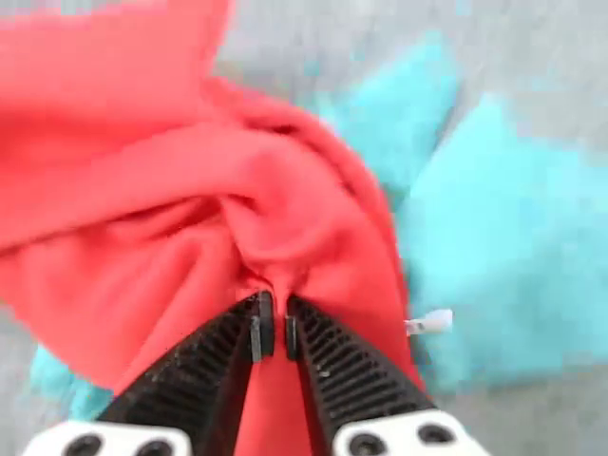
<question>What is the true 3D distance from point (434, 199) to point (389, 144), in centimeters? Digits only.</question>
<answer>2.9</answer>
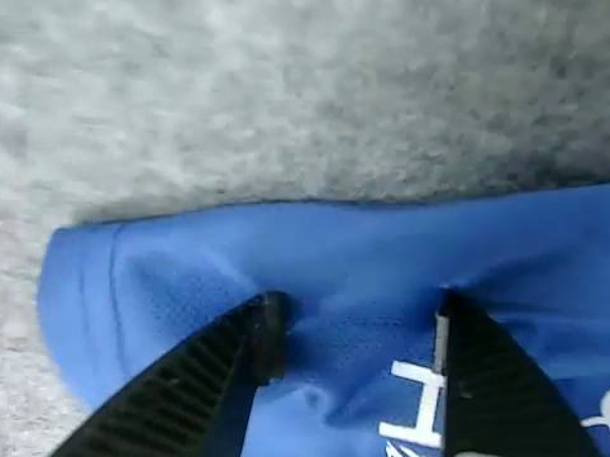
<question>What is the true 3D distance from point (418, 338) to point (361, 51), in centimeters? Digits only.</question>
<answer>6.4</answer>
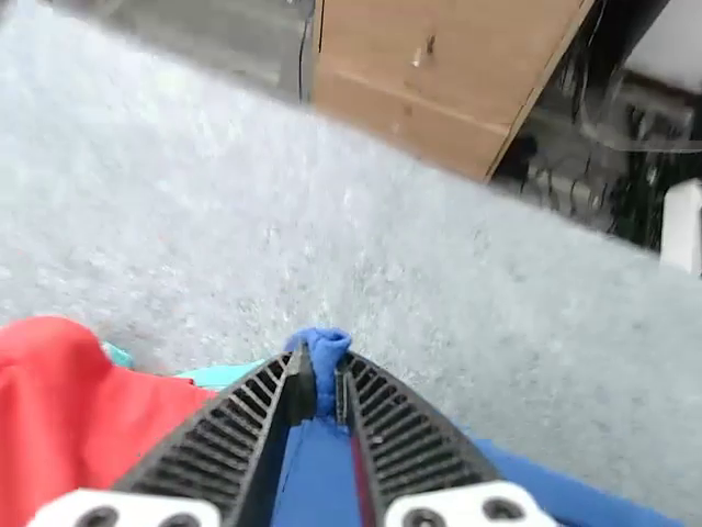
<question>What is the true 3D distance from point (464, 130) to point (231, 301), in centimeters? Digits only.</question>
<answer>95.8</answer>
